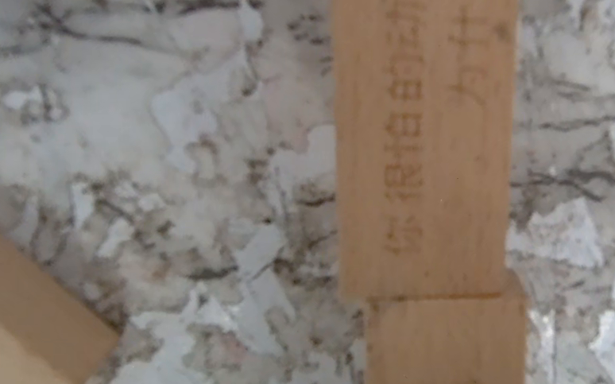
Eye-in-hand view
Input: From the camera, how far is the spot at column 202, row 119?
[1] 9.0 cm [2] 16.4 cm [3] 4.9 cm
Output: 1
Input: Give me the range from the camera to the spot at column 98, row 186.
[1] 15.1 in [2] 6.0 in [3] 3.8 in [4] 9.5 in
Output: 3
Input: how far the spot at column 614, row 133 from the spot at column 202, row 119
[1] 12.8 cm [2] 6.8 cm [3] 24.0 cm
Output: 2
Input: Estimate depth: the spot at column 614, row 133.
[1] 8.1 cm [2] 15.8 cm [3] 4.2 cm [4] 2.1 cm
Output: 1
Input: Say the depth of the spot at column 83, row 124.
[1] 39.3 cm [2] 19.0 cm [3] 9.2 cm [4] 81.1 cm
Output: 3
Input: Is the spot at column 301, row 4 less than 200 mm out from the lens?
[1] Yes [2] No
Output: 1
